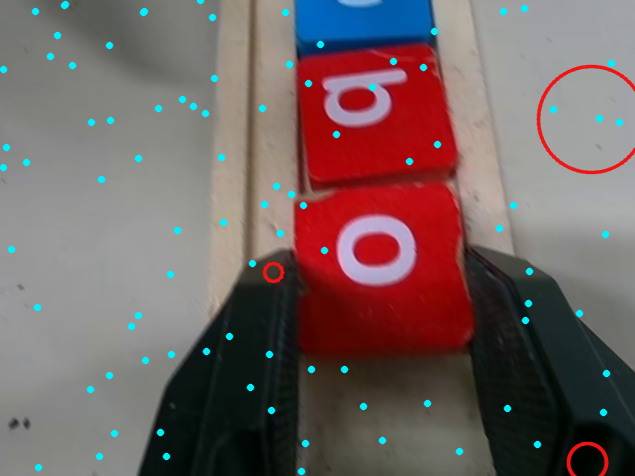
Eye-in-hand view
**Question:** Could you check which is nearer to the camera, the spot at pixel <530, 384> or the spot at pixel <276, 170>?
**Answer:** the spot at pixel <530, 384>

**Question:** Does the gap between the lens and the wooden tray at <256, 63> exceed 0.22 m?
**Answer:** no

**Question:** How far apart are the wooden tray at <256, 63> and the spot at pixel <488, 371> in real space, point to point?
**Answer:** 0.084 m

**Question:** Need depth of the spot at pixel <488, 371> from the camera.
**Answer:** 0.083 m

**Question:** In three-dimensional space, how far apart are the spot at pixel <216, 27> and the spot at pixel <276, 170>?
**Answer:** 0.045 m

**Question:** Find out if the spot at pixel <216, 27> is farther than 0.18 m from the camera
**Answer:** no

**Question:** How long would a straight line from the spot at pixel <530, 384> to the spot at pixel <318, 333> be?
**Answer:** 0.034 m

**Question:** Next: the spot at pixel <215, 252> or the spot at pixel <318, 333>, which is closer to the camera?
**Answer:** the spot at pixel <318, 333>

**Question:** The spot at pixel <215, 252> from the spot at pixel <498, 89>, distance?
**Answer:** 0.073 m

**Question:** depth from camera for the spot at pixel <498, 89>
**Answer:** 0.121 m

